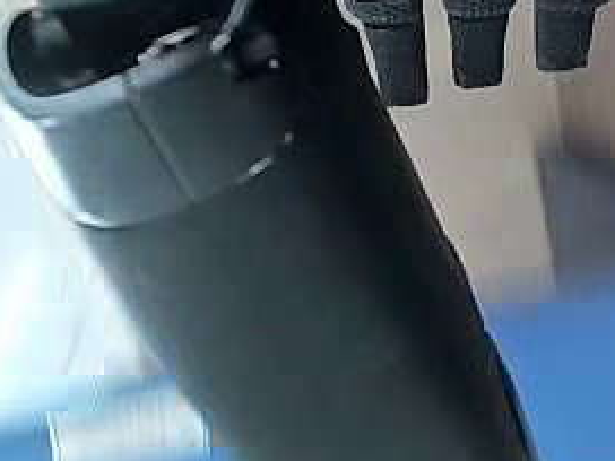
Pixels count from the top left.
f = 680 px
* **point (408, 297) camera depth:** 6.8cm.
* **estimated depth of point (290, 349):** 6.8cm.
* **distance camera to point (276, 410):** 7.2cm.
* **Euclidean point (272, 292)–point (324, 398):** 1.3cm.
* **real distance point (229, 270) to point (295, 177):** 1.0cm.
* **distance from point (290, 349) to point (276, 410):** 0.8cm.
